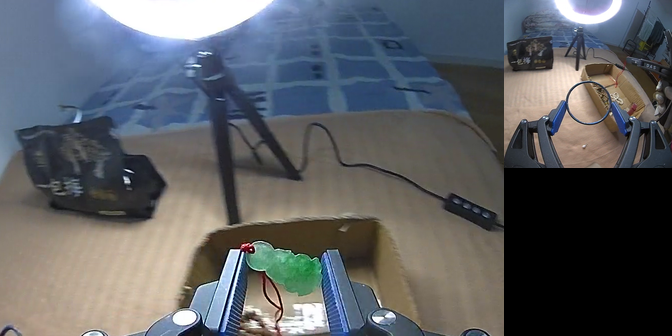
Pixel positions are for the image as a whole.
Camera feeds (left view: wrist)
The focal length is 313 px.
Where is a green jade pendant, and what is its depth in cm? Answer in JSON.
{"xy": [288, 266], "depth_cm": 11.7}
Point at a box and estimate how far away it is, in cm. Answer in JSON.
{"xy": [387, 267], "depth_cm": 25.2}
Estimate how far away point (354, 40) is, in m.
0.870
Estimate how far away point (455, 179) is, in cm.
37.7
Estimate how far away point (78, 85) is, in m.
0.774
